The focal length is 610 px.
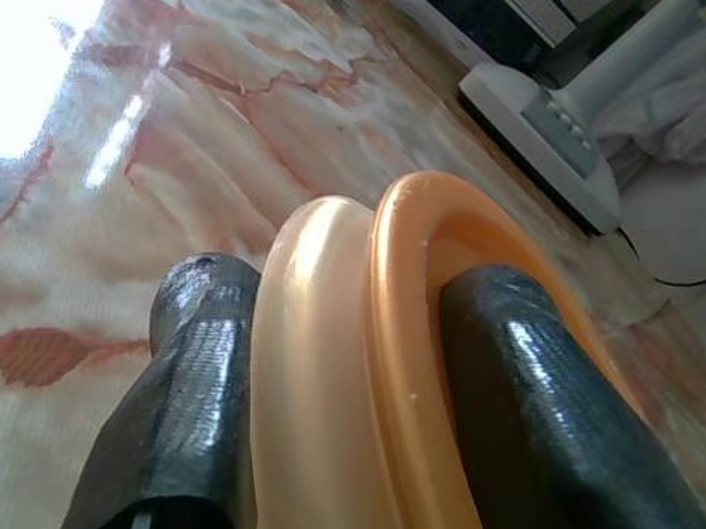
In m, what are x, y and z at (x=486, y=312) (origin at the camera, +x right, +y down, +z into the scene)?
(0.018, 0.007, 0.084)

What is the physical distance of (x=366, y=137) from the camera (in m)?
0.36

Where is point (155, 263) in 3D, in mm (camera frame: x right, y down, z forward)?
(-56, 0, 170)

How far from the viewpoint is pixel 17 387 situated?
0.392ft

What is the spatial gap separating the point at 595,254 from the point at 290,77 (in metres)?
0.38

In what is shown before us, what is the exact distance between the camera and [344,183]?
0.970ft

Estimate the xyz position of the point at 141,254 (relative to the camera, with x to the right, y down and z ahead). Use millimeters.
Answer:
(-60, -3, 168)

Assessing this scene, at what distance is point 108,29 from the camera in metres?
0.24

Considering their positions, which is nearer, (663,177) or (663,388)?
(663,388)

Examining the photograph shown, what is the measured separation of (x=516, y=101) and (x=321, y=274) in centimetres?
59.1

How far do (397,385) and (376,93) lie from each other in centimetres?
39.5

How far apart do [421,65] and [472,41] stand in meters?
0.46

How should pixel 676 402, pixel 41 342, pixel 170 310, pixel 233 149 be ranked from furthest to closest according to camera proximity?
pixel 676 402
pixel 233 149
pixel 41 342
pixel 170 310

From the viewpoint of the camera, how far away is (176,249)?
179mm

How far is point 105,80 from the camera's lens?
212mm

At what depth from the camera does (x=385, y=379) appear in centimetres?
6.9

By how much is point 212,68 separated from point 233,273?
0.697ft

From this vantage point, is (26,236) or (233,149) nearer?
(26,236)

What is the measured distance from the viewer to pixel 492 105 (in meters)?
0.62

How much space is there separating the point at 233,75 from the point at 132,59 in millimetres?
65

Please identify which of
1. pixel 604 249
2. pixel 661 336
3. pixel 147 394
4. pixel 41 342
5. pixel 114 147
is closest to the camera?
pixel 147 394

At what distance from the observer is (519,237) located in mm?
134

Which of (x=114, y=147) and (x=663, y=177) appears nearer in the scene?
(x=114, y=147)
